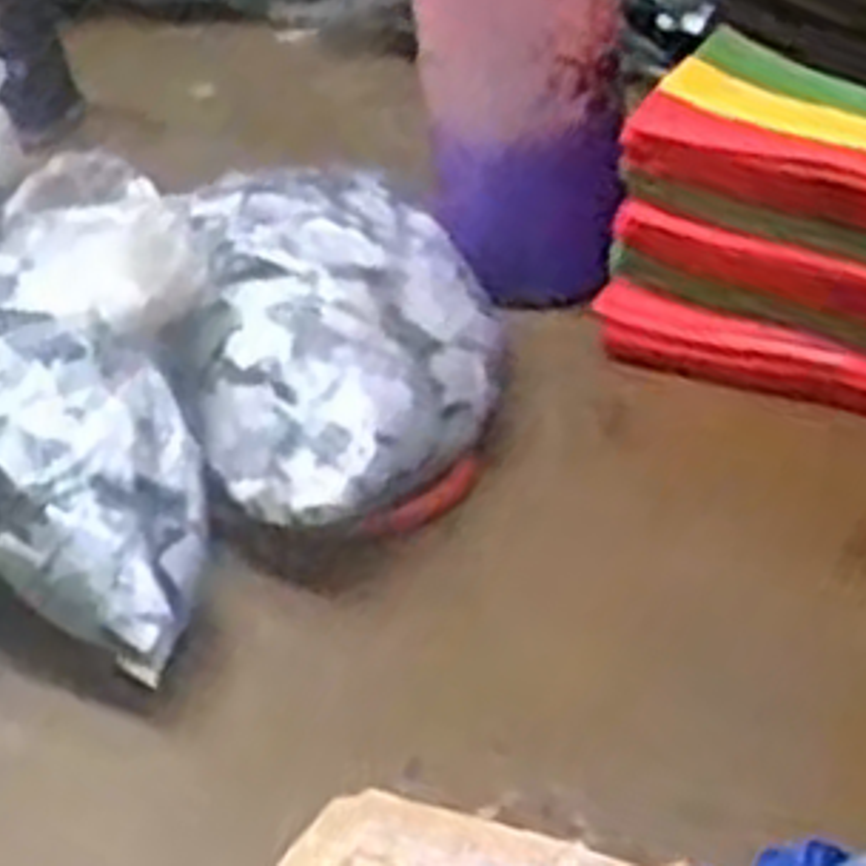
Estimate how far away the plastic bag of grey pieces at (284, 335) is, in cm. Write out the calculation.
Opposite edges: (103, 154), (382, 531)
True size ≈ 19.1 cm
Size in the image = √((382 - 103)² + (531 - 154)²) = 469 px
Focal length ≈ 1950 px
Depth = focal length · true size / size in the image = 1950 · 19.1 / 469 = 79.4 cm
